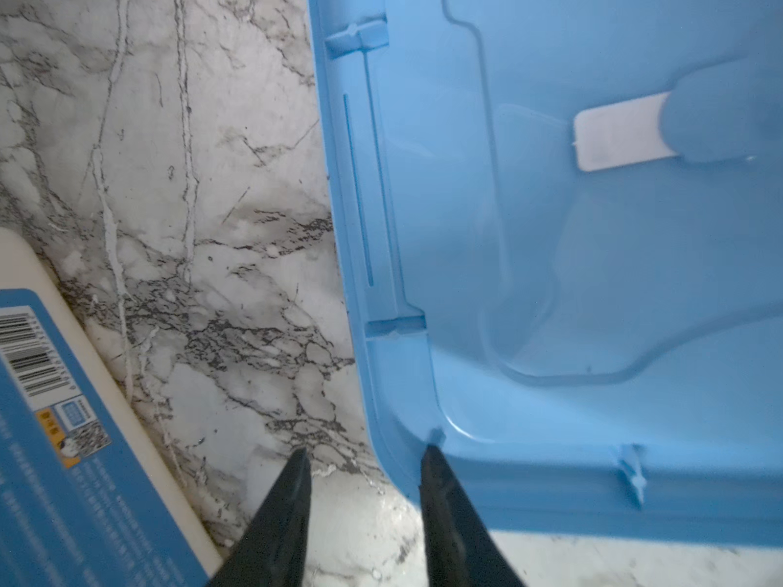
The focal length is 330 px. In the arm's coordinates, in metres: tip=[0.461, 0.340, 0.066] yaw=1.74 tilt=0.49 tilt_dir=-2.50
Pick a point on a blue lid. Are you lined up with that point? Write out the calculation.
Blue lid: pixel (596, 325)
Spot straight below the gripper: (379, 412)
Error right in the picture ≈ 0.077 m
Error up in the picture ≈ 0.035 m
Picture right, in the arm's axes = (cos(yaw), sin(yaw)) = (cos(1.74), sin(1.74)) = (-0.168, 0.986)
Picture up, in the arm's axes = (-sin(yaw), cos(yaw)) = (-0.986, -0.168)
Move = error right × picture right + error up × picture up = 0.077 × (-0.168, 0.986) + 0.035 × (-0.986, -0.168) = (-0.047, 0.070) m
Target = tip + move = (0.461, 0.340) + (-0.047, 0.070) = (0.414, 0.410) m
Length of the move = √((-0.047)² + 0.070²) = 0.084 m
Lined up (within 0.02 m)? 0.084 ≥ 0.02, so no
